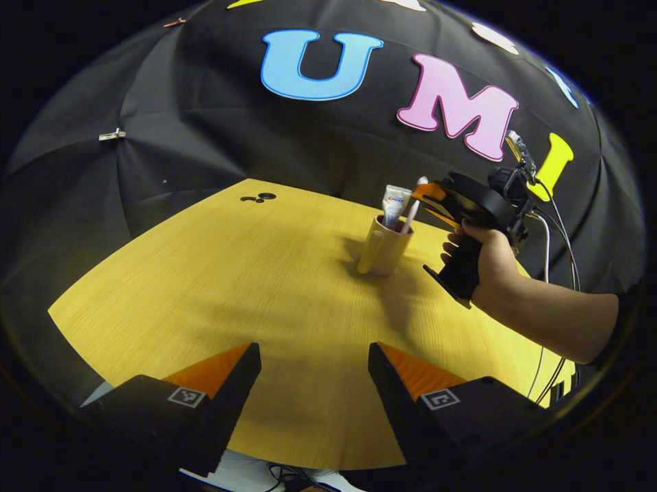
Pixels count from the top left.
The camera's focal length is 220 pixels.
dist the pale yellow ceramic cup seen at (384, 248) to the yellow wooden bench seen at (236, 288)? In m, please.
around 0.247 m
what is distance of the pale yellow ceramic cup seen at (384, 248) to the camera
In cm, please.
around 36.4 cm
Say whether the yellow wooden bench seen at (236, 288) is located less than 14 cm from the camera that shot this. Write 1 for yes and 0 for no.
0
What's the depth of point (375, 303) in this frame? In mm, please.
around 331 mm
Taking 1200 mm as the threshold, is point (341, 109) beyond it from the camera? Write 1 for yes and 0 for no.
0
